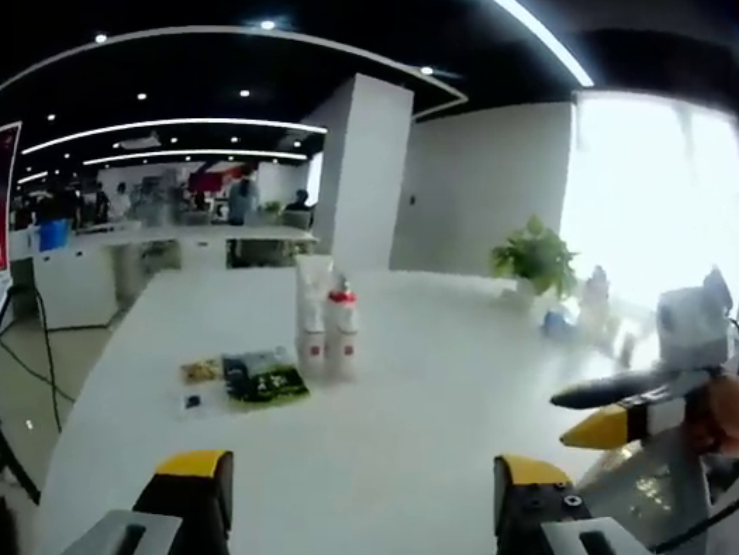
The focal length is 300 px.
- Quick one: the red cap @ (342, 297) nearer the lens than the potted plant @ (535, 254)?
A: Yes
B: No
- A
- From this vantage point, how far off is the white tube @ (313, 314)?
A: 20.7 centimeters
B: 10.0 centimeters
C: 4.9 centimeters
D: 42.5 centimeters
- D
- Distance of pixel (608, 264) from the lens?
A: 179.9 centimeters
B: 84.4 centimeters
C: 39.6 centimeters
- A
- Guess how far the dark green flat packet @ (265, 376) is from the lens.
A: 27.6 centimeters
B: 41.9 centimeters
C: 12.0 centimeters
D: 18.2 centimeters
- B
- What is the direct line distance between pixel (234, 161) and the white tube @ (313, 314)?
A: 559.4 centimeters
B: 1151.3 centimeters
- A
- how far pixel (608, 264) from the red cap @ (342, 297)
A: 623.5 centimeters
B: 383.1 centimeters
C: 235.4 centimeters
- C
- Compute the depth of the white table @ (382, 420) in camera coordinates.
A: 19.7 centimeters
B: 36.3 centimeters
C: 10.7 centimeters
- B
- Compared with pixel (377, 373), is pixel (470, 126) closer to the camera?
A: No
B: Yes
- A
